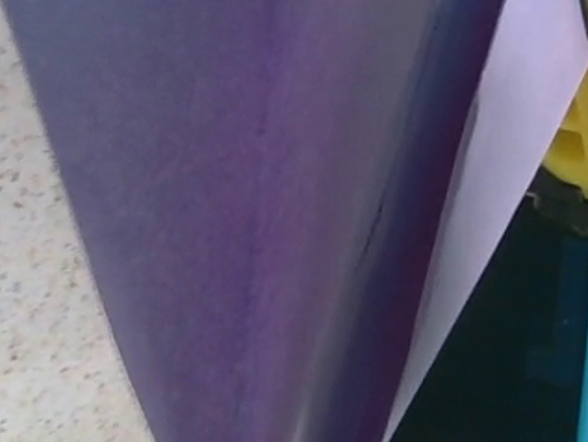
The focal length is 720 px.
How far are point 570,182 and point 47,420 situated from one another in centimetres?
21.7

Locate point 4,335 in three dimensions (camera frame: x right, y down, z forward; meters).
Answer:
(-0.101, 0.040, 0.249)

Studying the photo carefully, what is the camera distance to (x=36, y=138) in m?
0.252

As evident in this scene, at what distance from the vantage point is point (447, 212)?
9.2 centimetres

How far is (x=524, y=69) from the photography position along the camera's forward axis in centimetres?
9.4

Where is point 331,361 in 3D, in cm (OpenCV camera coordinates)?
(0.5, 1.8, 9.5)

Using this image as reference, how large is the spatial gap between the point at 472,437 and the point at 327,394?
0.694 meters

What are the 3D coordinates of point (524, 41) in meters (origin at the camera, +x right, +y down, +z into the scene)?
(0.029, -0.023, 0.092)

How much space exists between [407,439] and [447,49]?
722mm

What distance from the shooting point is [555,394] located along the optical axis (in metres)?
0.712

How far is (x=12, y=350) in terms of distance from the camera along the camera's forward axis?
0.254m

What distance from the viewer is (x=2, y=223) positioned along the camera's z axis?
0.793 ft

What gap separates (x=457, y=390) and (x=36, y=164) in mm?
581

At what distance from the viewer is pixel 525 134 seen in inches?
3.93

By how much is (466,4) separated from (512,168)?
0.024 meters

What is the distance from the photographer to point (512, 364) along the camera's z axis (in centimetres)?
72.1

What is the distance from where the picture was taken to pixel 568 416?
0.710 m
